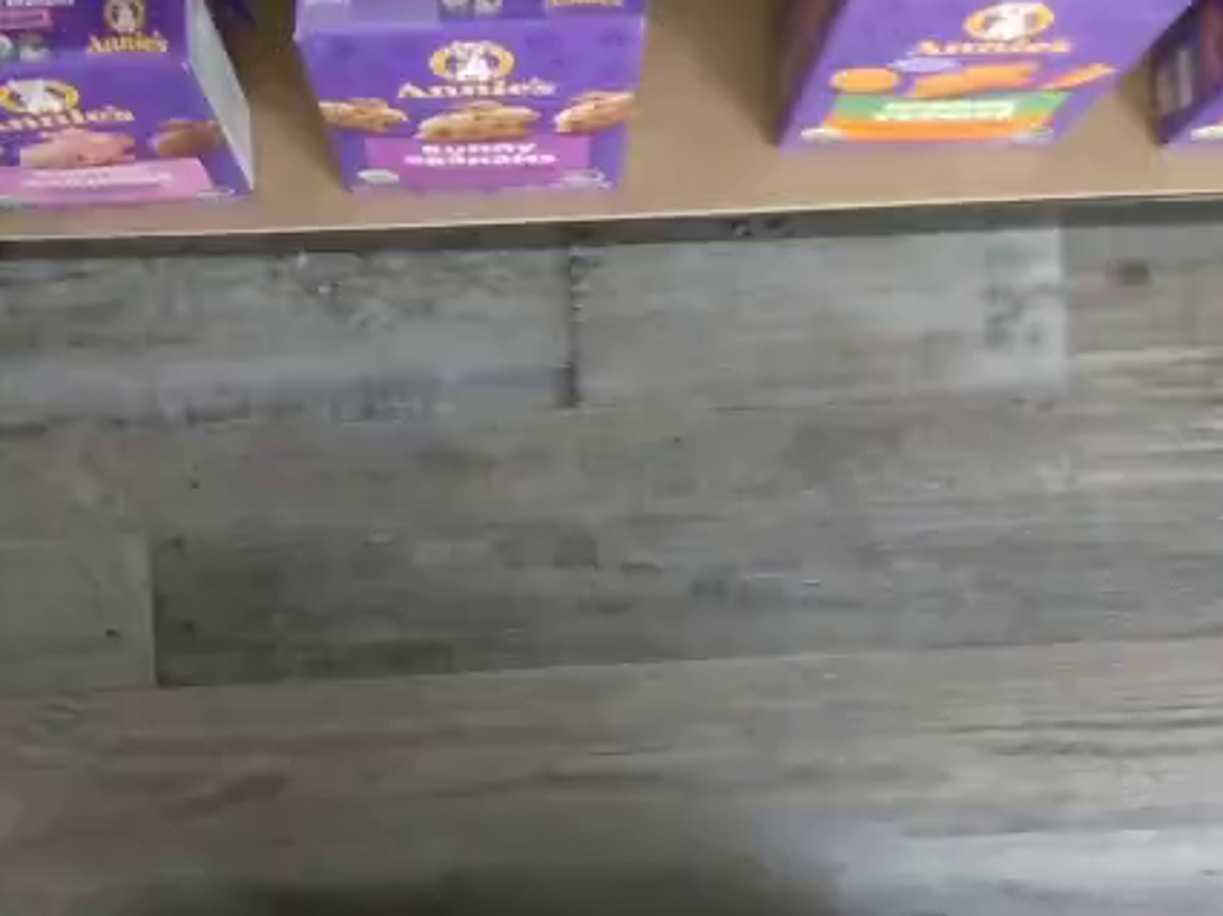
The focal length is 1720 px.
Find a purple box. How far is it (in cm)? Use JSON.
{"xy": [455, 90], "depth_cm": 74.3}
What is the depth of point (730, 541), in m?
0.942
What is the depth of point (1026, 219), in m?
0.942
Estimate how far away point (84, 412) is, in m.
0.961
